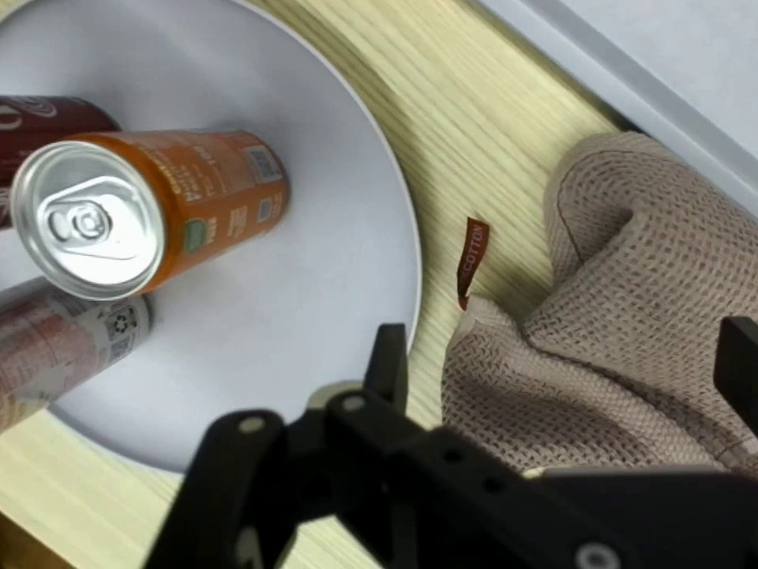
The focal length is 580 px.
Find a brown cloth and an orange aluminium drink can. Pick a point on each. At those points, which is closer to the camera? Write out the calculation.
Brown cloth: pixel (579, 390), depth ≈ 26.3 cm
Orange aluminium drink can: pixel (134, 202), depth ≈ 18.8 cm
Depths: 18.8 < 26.3
Answer: orange aluminium drink can
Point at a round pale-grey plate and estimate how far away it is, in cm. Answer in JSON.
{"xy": [268, 318], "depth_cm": 31.2}
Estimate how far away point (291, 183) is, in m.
0.287
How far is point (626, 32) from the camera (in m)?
0.245
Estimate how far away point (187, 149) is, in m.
0.217
